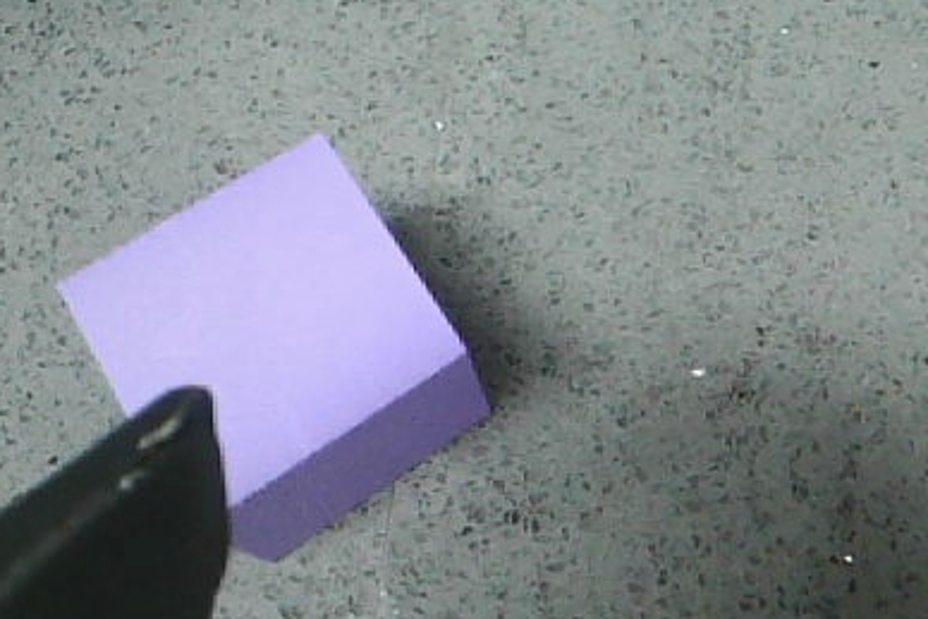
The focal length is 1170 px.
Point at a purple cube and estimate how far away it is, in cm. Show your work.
Position in the image: (273, 295)
Edge pixels: (185, 212), (371, 493)
Size in pixels = √((371 − 185)² + (493 − 212)²) = 337 px
Real size ≈ 7.6 cm
Depth = focal length × real size ÷ size in pixels = 1170 × 7.6 ÷ 337 = 26.4 cm
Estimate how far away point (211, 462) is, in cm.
11.2
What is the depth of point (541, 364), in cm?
29.4
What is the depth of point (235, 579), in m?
0.27
